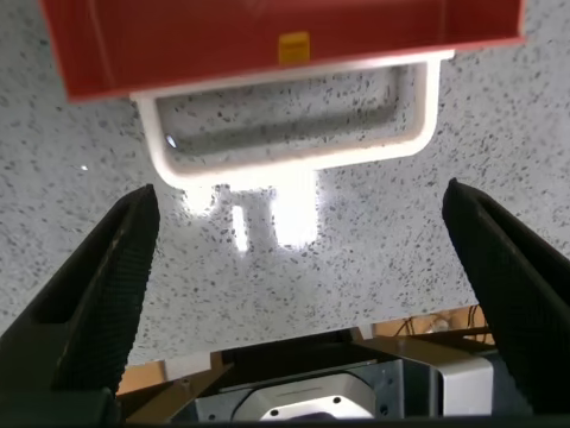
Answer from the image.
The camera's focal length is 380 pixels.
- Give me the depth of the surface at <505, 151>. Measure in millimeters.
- About 261 millimeters
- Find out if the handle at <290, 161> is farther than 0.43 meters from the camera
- No
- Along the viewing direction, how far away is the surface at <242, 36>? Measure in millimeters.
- About 206 millimeters
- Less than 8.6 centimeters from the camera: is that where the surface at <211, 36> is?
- No
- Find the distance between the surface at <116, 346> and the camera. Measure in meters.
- About 0.085 meters
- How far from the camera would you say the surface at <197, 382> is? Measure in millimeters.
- About 372 millimeters
